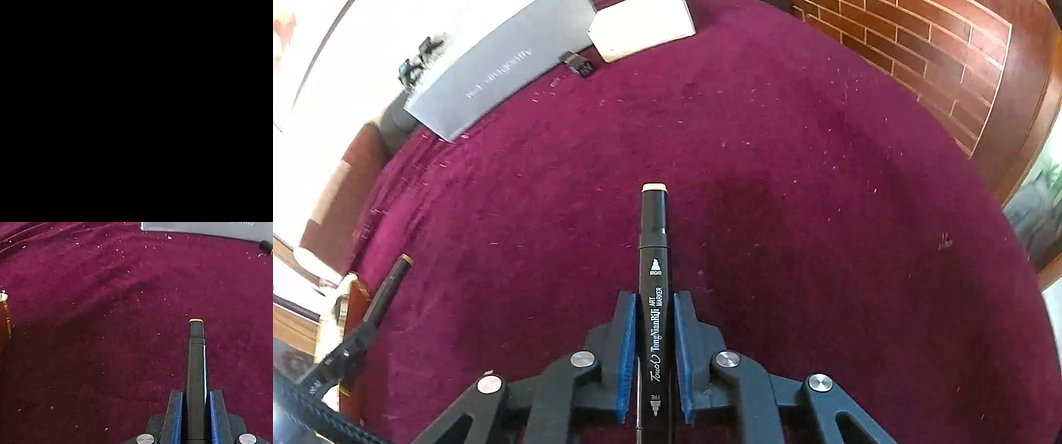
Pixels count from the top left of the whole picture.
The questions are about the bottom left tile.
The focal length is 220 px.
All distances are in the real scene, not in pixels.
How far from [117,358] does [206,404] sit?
100 mm

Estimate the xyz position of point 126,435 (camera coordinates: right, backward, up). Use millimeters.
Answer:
(-10, -146, -72)

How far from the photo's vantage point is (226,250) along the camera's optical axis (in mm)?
315

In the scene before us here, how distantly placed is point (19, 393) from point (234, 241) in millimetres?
386

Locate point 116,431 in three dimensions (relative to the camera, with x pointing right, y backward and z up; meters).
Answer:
(-0.018, -0.147, -0.070)

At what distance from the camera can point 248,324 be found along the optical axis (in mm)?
212

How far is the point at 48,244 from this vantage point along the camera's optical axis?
31.8cm

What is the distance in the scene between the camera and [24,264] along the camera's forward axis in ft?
0.937

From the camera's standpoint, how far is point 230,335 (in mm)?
203

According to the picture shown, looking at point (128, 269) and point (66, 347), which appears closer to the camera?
point (66, 347)

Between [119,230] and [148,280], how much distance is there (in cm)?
14.5

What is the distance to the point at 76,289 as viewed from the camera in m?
0.246

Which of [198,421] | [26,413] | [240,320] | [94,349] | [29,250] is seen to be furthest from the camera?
[29,250]

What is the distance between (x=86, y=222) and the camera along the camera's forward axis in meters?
0.361

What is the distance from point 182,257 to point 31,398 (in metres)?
0.254

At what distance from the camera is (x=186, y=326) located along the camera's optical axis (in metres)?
0.210

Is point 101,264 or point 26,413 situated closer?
point 26,413
